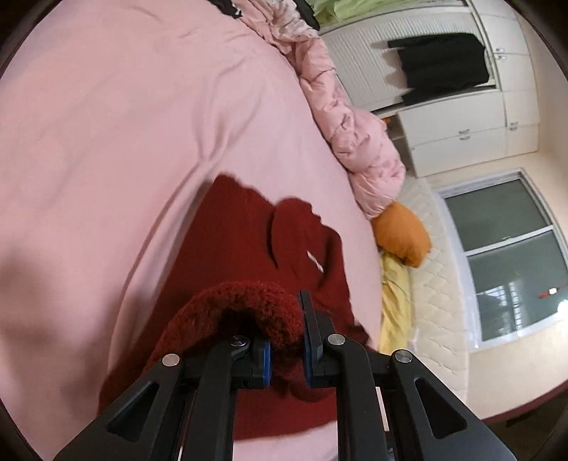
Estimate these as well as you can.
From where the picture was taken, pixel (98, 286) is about 12 cm away.
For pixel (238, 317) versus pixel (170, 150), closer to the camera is pixel (238, 317).
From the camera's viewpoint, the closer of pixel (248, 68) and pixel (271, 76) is pixel (248, 68).
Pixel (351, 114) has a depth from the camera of 68 cm.
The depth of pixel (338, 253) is 47 cm.
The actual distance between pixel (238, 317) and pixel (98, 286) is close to 13 cm.
